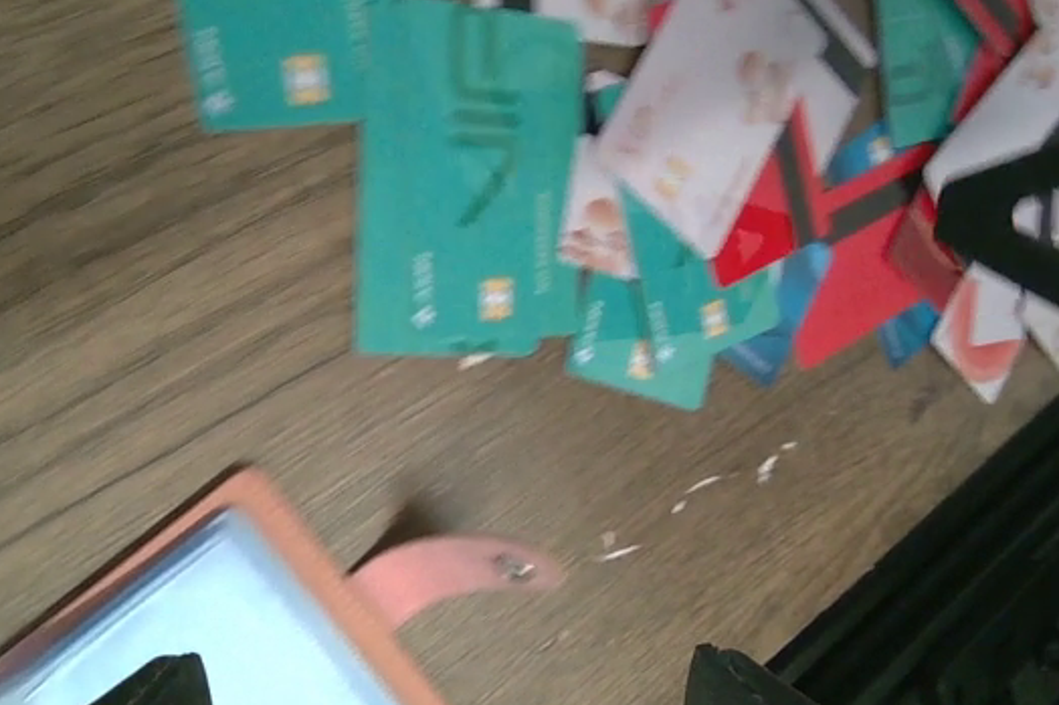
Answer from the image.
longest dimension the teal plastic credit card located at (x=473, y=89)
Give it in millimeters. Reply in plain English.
Looks like 89 millimetres.

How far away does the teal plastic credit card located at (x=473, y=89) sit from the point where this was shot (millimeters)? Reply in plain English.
Roughly 206 millimetres from the viewpoint.

